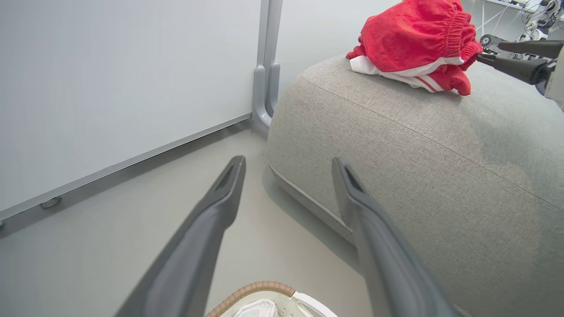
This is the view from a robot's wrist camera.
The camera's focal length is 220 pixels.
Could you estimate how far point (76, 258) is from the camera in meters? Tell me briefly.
Looks like 0.383 m.
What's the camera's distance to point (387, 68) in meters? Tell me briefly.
That's 0.332 m.
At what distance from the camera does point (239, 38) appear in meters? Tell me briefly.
It's about 0.546 m away.
